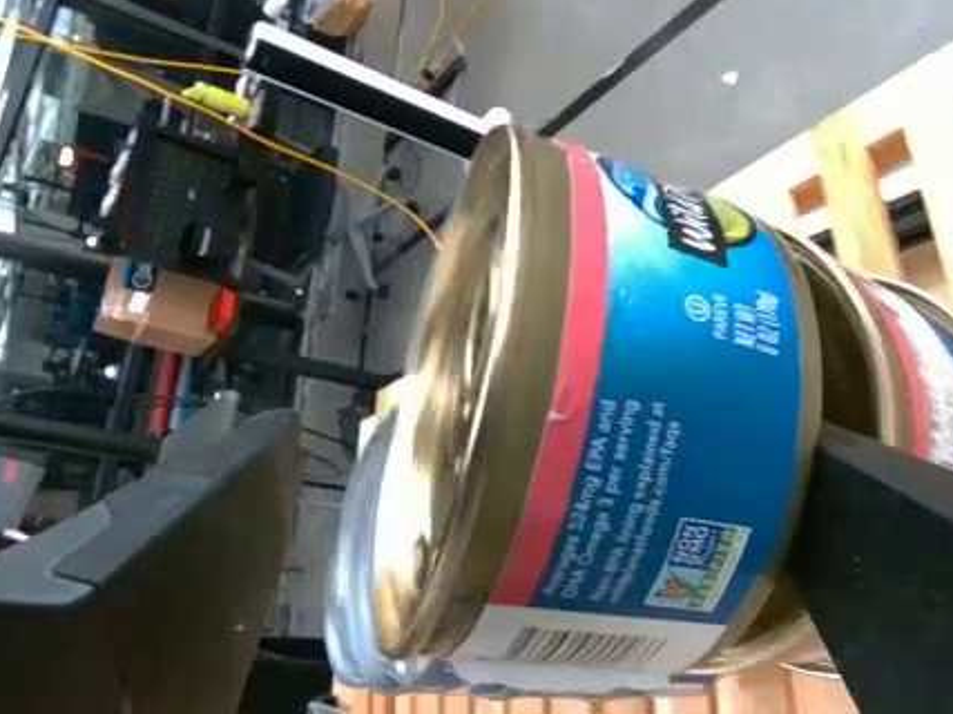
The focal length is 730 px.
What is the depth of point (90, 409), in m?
3.265
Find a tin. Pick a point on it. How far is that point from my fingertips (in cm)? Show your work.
Where the fingertips would meet: pixel (538, 437), depth ~ 10.9 cm
Tin: pixel (610, 411), depth ~ 8.4 cm
Ahead = object depth - fingertip depth = 8.4 - 10.9 = -2.5 cm
Right of the fingertips ~ 0.6 cm
Down from the fingertips ~ -0.7 cm
Straight-line distance = sqrt(ahead**2 + right**2 + down**2) = sqrt((-2.5)**2 + 0.6**2 + (-0.7)**2) = 2.7 cm
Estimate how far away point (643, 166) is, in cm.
191.1
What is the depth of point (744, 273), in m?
0.094
